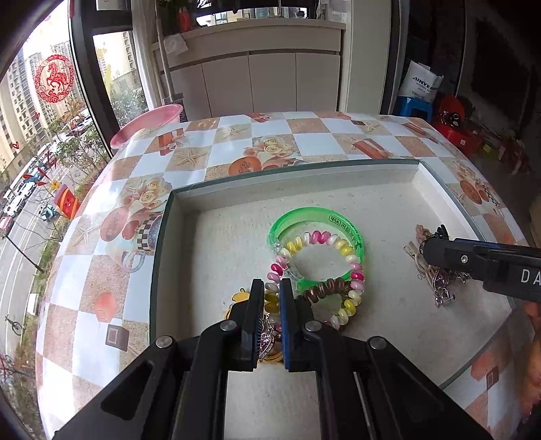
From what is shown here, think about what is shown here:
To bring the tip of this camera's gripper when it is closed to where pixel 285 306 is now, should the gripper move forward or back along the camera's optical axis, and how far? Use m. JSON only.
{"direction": "back", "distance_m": 0.041}

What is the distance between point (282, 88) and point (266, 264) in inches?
52.90

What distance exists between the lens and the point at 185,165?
0.26m

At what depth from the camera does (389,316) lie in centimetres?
12.9

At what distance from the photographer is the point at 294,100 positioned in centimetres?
119.2

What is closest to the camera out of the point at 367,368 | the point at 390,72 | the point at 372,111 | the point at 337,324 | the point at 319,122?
the point at 367,368

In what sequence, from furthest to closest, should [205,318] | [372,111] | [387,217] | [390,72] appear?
1. [372,111]
2. [390,72]
3. [387,217]
4. [205,318]

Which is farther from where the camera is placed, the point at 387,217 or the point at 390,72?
the point at 390,72

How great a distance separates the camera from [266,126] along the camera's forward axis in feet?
1.08

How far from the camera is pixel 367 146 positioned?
28.1cm

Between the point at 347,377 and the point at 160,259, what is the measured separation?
14.0cm

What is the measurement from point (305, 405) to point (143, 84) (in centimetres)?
158.3

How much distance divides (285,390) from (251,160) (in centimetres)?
25.3

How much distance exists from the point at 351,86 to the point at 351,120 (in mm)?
1004

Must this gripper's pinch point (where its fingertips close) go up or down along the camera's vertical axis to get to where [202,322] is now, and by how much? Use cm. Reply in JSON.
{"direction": "down", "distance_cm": 3.2}

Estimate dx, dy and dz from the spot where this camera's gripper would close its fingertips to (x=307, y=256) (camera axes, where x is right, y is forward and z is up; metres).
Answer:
(0.029, 0.037, 0.015)

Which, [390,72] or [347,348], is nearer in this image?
[347,348]

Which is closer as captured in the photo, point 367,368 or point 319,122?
point 367,368

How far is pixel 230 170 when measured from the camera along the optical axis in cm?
25.0

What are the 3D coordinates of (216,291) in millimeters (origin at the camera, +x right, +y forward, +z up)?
(-44, 153, -46)

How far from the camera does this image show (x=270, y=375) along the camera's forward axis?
11.3 centimetres

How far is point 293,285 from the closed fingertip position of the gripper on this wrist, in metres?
0.01

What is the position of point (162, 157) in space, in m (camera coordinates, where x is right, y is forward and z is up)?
(-0.173, 0.279, 0.116)

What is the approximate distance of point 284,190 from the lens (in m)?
0.21

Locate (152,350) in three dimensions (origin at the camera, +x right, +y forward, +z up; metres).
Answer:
(-0.043, 0.057, -0.042)

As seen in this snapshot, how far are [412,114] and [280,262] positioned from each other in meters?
1.68

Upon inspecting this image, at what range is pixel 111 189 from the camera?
0.768ft
